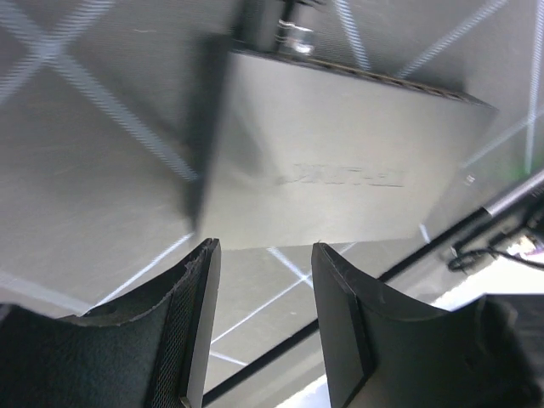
### Depth difference? the spot at pixel [302, 214] vs. the spot at pixel [35, 45]. [cm]
7

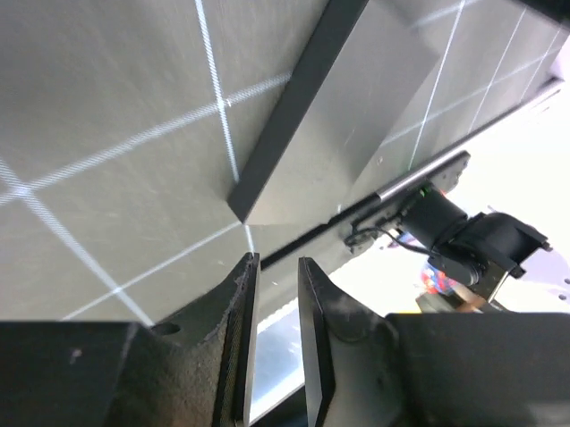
### Depth difference? the spot at pixel [514, 229] vs. the spot at pixel [15, 23]. [cm]
24

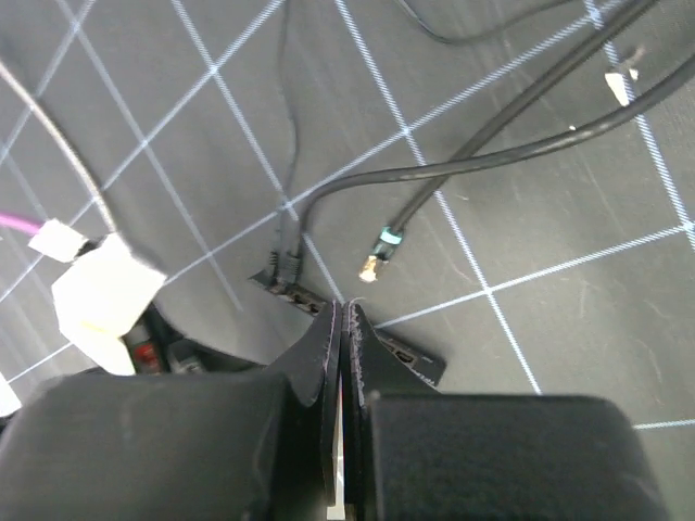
### Depth difference? the spot at pixel [283, 301] vs. the spot at pixel [282, 60]. [cm]
7

